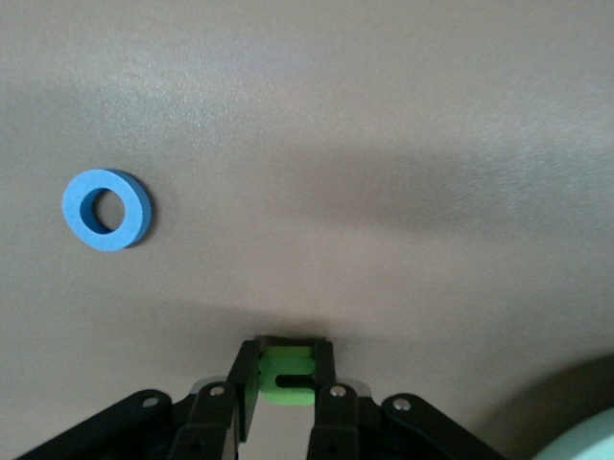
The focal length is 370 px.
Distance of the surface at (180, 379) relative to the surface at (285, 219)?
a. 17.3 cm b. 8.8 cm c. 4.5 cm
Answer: b
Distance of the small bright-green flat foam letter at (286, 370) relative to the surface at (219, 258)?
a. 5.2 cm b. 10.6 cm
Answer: a
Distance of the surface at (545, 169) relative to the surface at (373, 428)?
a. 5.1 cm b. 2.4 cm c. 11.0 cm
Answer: c
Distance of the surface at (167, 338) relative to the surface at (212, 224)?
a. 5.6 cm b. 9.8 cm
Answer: a
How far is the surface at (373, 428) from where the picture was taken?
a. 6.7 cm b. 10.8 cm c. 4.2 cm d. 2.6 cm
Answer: b
